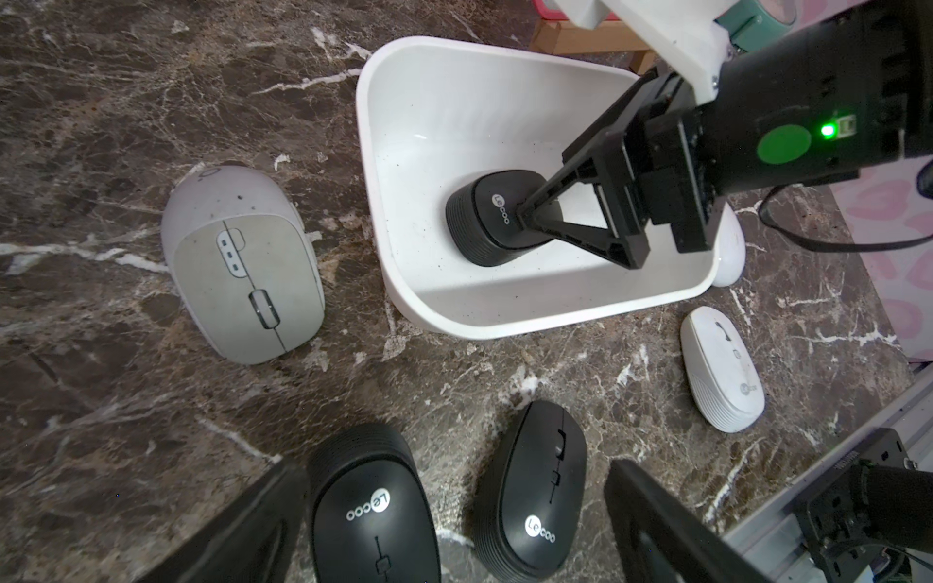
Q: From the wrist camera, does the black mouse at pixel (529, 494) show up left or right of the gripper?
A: right
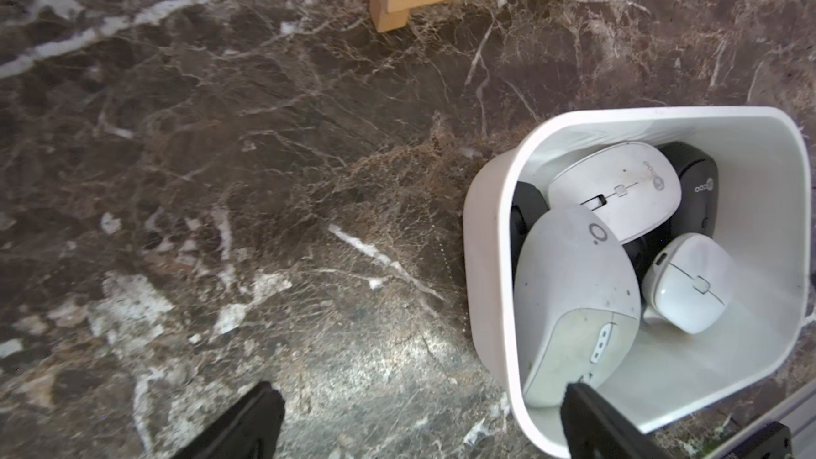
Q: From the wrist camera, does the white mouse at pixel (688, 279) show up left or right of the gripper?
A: right
